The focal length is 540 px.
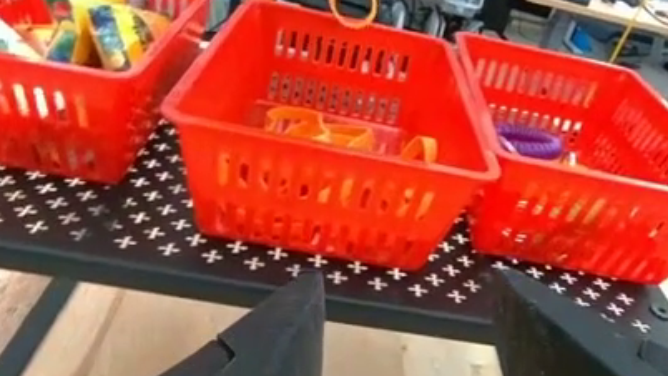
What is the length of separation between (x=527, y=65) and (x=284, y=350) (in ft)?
0.973

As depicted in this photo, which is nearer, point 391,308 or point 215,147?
point 215,147

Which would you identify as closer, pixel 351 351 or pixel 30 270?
pixel 30 270

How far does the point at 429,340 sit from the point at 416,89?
0.579ft

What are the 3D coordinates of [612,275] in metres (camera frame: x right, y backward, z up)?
(0.126, -0.233, -0.039)

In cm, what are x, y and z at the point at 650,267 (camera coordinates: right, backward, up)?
(13.9, -22.7, -3.5)

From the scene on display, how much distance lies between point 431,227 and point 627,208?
3.18 inches

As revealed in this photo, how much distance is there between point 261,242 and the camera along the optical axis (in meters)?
0.212

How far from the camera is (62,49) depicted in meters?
0.231

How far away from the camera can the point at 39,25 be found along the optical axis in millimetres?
308

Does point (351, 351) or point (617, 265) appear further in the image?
point (351, 351)

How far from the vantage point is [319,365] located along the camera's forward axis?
0.314 ft

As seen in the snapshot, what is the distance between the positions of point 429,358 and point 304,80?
20.0 cm

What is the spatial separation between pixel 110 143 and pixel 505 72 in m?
0.229

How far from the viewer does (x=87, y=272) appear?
0.642 ft

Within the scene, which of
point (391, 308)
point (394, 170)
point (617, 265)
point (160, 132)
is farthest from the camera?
point (160, 132)

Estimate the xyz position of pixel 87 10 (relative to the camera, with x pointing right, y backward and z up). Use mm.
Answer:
(-104, -230, 75)

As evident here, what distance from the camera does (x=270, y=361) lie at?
0.067 metres

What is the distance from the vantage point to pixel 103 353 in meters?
0.319

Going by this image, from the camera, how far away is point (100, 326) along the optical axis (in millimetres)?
335

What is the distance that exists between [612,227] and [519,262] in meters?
0.042

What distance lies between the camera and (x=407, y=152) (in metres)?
0.255

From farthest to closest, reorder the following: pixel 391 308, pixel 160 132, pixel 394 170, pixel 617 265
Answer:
pixel 160 132 → pixel 617 265 → pixel 391 308 → pixel 394 170
